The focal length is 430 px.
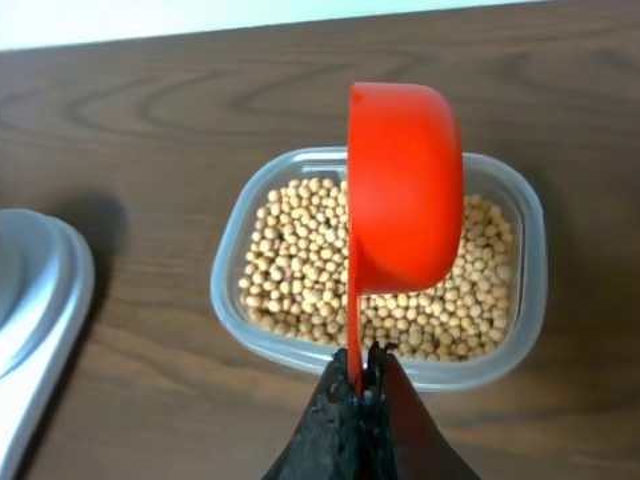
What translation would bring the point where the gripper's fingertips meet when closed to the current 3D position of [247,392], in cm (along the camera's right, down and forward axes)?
(-5.1, 6.0, 17.7)

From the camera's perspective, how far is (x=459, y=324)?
0.214 m

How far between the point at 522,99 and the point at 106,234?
13.72 inches

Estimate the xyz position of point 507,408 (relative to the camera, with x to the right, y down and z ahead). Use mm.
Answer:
(101, 91, 226)

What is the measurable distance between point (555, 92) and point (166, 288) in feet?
1.066

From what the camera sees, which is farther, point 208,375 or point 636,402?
point 208,375

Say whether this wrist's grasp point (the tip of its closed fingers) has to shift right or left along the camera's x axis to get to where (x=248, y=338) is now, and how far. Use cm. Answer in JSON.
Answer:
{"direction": "left", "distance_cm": 4.0}

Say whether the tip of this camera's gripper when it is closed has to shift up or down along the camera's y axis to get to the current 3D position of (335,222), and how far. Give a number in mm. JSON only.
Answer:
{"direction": "up", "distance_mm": 44}

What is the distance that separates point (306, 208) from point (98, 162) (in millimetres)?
266

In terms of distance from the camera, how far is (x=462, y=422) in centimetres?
22.9

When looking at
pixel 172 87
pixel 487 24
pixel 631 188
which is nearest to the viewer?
pixel 631 188

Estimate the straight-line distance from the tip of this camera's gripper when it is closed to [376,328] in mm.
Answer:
135

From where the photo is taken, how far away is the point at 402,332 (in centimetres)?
22.2

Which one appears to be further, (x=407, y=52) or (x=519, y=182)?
(x=407, y=52)

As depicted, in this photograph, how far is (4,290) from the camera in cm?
29.3

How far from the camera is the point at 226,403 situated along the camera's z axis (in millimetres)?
272

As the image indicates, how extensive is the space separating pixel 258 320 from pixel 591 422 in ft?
0.585

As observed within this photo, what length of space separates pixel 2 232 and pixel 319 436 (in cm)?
32.3

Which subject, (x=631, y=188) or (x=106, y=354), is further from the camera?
(x=106, y=354)

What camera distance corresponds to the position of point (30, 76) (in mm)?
523

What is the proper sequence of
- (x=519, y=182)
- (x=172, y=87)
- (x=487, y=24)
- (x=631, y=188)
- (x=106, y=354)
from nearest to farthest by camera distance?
(x=519, y=182) < (x=631, y=188) < (x=106, y=354) < (x=487, y=24) < (x=172, y=87)

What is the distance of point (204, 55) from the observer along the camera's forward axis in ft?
1.475

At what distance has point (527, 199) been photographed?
0.201 meters

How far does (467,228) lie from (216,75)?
31.1cm

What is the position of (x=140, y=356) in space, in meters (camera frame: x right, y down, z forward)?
(-0.122, 0.080, 0.305)

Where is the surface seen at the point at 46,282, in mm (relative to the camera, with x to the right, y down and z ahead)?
(-187, 29, 308)

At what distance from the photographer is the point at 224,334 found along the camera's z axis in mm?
295
